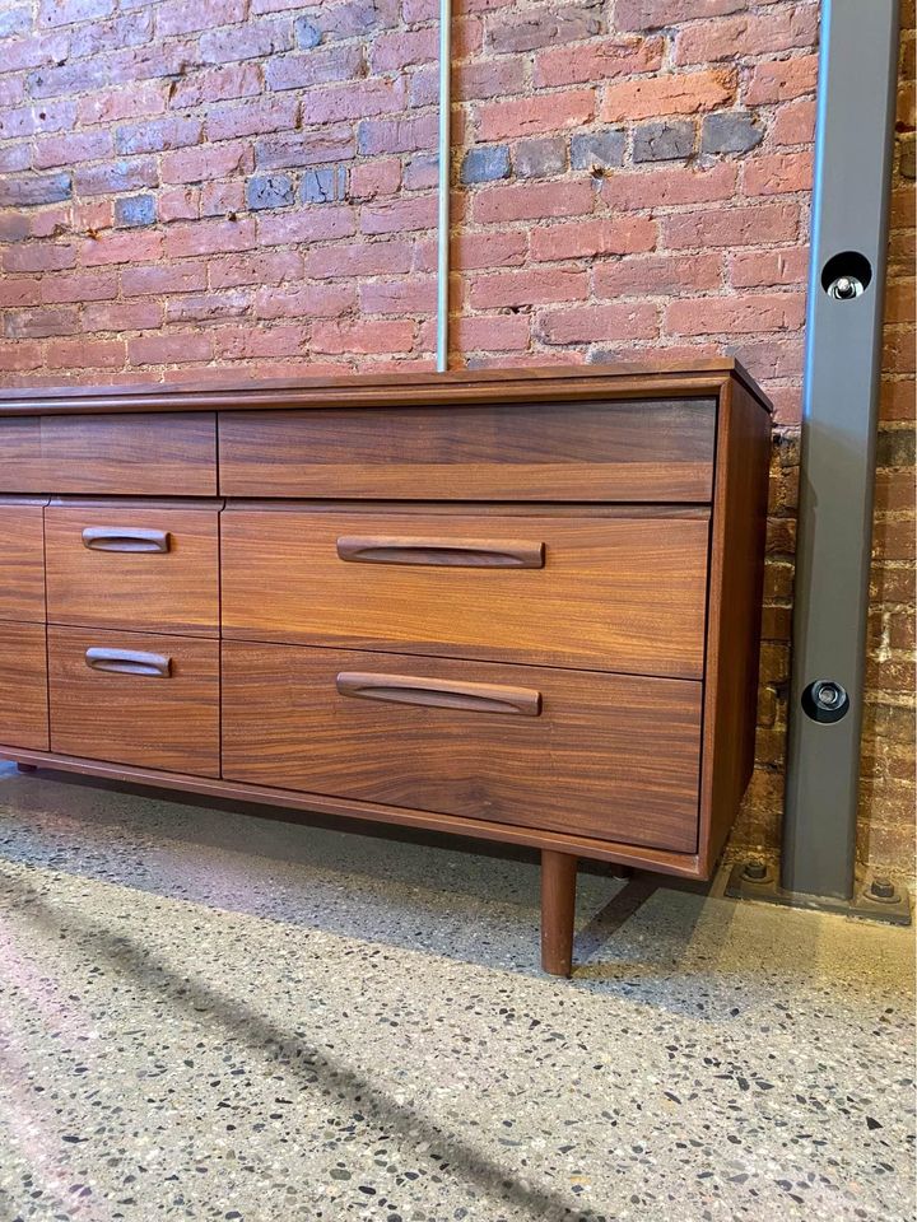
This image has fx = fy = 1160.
[request] Check whether the width of the tapered wooden leg seen at x=558, y=912 is under 0.08 m.
[A] Yes
[B] No
[reply] A
[request] How long is the tapered wooden leg seen at x=558, y=912, measured along its longest visible side?
[A] 0.43 m
[B] 0.31 m
[C] 0.16 m
[D] 0.22 m
[reply] C
[request] How far is the wood grain drawer front seen at x=475, y=453 from where the picture was taken?
[A] 1.42 m
[B] 2.15 m
[reply] A
[request] Is the short wooden handle seen at x=442, y=553 the larger one, or is the red brick seen at x=748, y=35?
[A] the short wooden handle
[B] the red brick
[reply] A
[request] How far does the camera sit from the tapered wooden leg seen at x=558, y=912?
[A] 3.15 m
[B] 1.48 m
[C] 0.69 m
[D] 6.72 m
[reply] B
[request] The wood grain drawer front seen at x=475, y=453 — how long is it?
[A] 1.12 m
[B] 2.10 m
[C] 0.60 m
[reply] C
